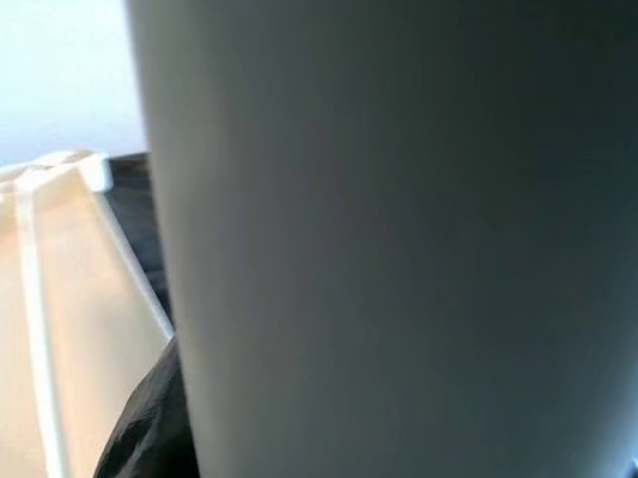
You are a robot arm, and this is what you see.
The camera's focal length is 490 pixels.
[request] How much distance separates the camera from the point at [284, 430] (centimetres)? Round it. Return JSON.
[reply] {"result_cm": 6}
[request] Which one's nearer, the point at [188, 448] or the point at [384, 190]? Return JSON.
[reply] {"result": "point at [384, 190]"}
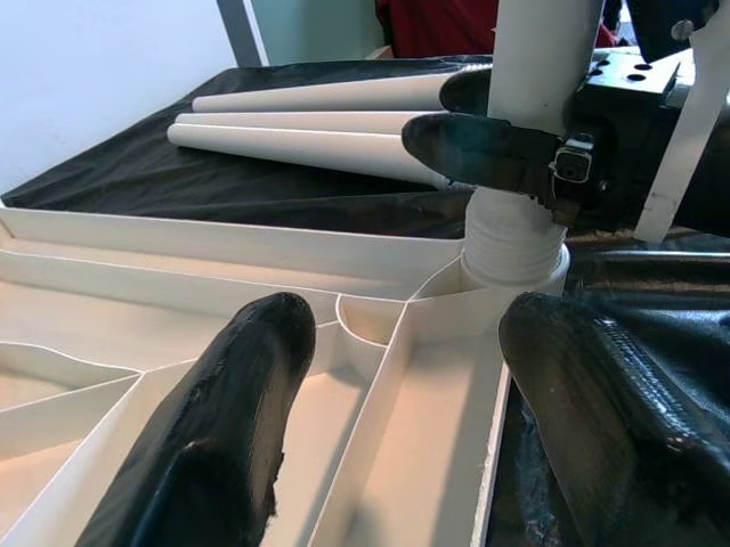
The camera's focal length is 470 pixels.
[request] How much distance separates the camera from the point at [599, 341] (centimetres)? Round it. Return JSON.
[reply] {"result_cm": 7}
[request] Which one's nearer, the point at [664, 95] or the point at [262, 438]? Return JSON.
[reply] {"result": "point at [262, 438]"}
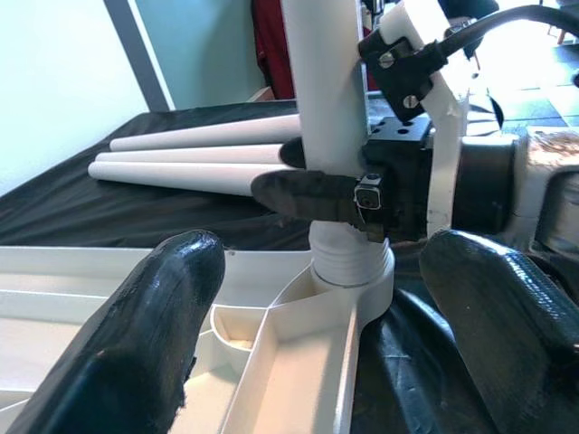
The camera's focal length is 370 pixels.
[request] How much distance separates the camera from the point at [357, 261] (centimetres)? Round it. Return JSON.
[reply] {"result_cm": 21}
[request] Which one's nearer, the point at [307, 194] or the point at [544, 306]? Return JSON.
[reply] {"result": "point at [544, 306]"}
